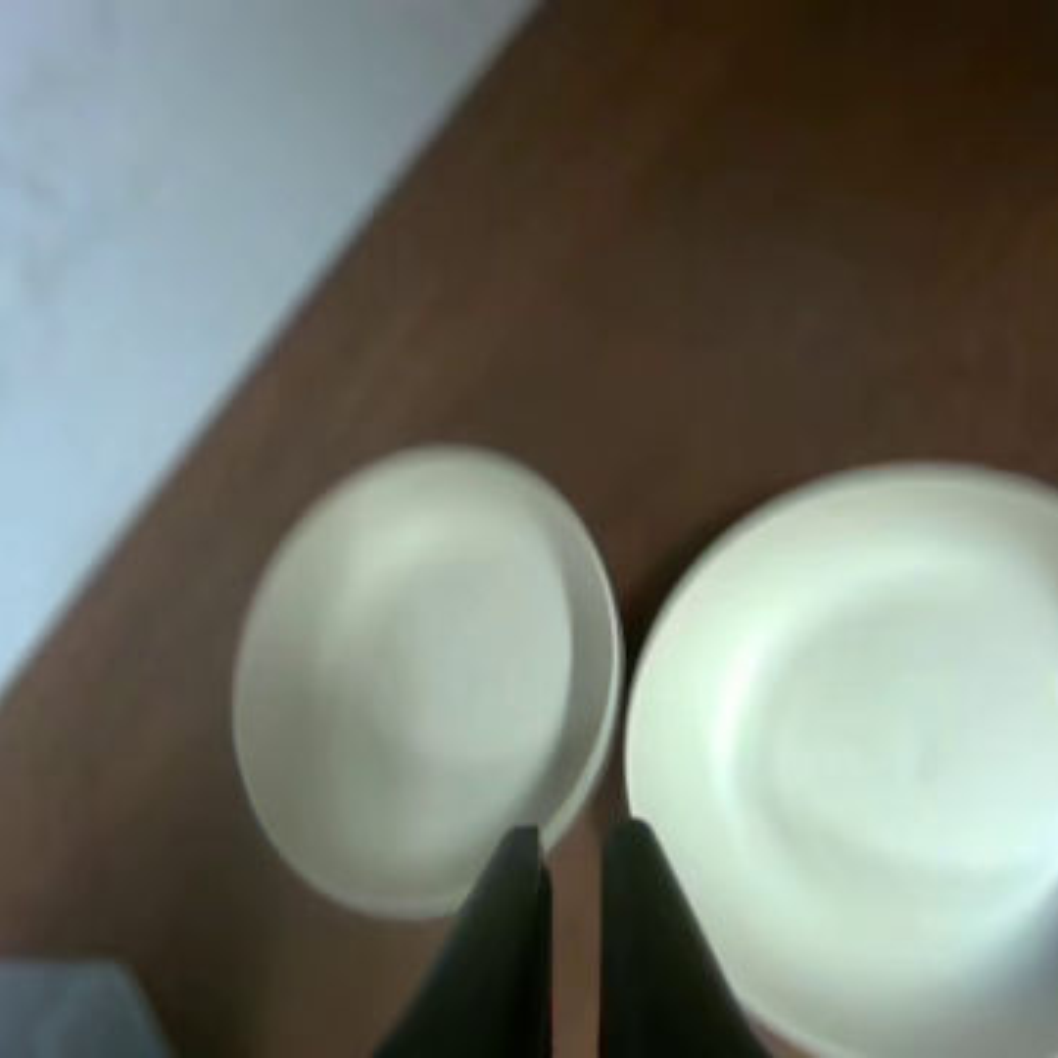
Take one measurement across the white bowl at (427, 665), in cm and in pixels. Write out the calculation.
Physical size ≈ 21.1 cm
Edge pixels: (427, 448), (427, 915)
Size in pixels = 915 - 448 = 467 px
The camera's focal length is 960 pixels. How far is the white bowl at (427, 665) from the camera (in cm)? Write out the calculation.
Depth = focal length * physical size / size in pixels = 960 * 21.1 / 467 = 43.4 cm
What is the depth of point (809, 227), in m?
0.448
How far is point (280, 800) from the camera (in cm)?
44.4
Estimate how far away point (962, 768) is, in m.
0.355
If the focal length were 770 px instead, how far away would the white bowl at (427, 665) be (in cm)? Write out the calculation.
Depth = focal length * physical size / size in pixels = 770 * 21.1 / 467 = 34.8 cm
